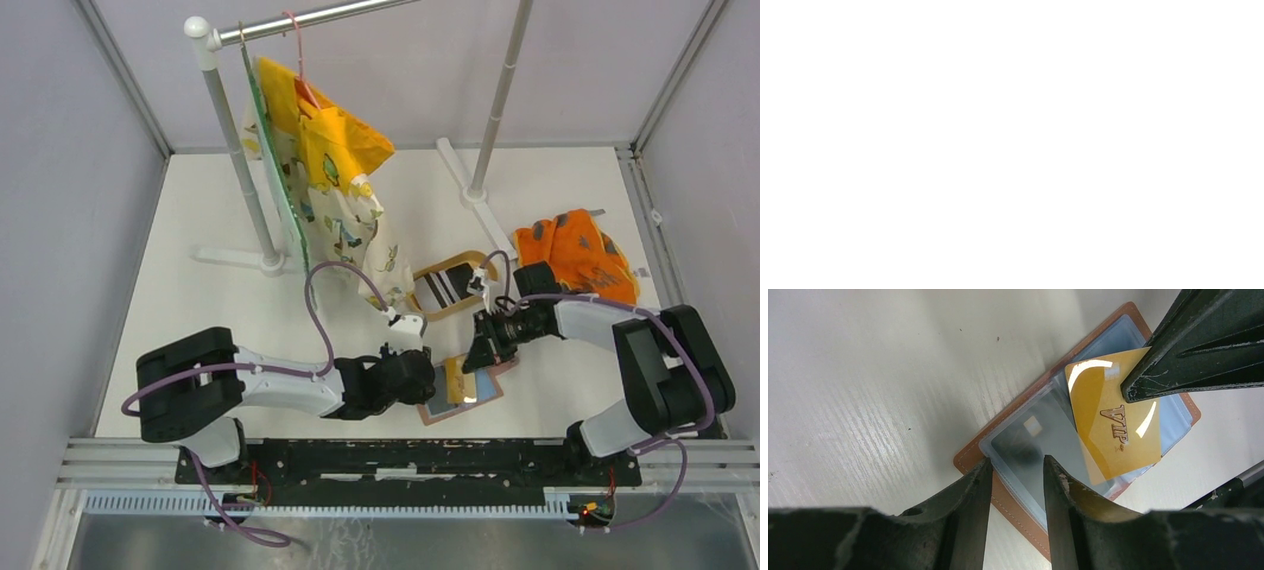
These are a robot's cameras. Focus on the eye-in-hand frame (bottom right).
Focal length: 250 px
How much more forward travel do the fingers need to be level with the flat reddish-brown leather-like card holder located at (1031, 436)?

1.8 cm

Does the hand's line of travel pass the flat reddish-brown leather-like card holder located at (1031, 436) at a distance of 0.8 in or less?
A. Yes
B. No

A

